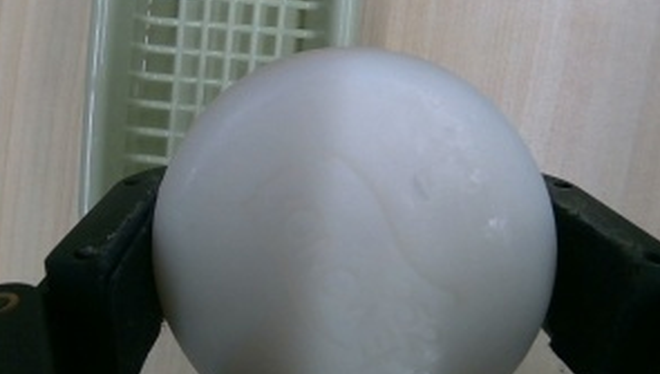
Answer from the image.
- Tell me how far into the scene pixel <370, 182> sits, measured from the camera.
- 6.7 cm
- How far back from the round white soap bar at <354, 245> is the pale green soap dish at <215, 23> along the optical axis?
- 9.6 cm
- I want to know how far pixel <108, 48> is from the camera.
- 15.0 cm
- Is pixel <383, 238> farther from the camera than pixel <244, 54>, or is it the other way around?
- pixel <244, 54>
- Work out how far pixel <408, 260> is from the camera's viewpoint.
- 6.9 cm
- Give the range difference of pixel <59, 63> relative to pixel <162, 240>.
- 10.7 cm
